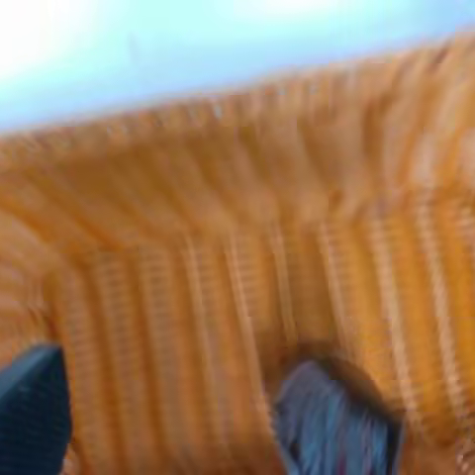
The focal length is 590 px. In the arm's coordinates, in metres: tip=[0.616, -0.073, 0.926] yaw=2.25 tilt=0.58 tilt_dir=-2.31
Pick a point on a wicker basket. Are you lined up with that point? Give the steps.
Wicker basket: at (265, 248)
Going straight down, the gripper lands at: (308, 367)
Offset right in the image ≈ -0.020 m
Offset up in the image ≈ 0.056 m
Image right, in the arm's axes = (cos(yaw), sin(yaw)) = (cos(2.25), sin(2.25)) = (-0.628, 0.778)
Image up, in the arm's axes = (-sin(yaw), cos(yaw)) = (-0.778, -0.628)
Move = offset right × image right + offset up × image up = -0.020 × (-0.628, 0.778) + 0.056 × (-0.778, -0.628) = (-0.031, -0.051) m
Goal = tip + move = (0.616, -0.073) + (-0.031, -0.051) = (0.585, -0.124) m
Length of the move = √((-0.031)² + (-0.051)²) = 0.060 m
Lined up (within 0.02 m)? 0.060 ≥ 0.02, so no
